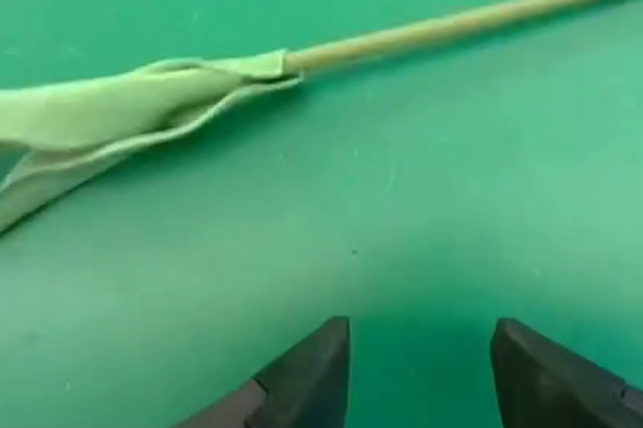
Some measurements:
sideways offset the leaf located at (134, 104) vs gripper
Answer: left 65 mm
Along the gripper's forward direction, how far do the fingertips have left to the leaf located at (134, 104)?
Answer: 24 mm
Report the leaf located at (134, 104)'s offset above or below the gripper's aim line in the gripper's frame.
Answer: up 50 mm
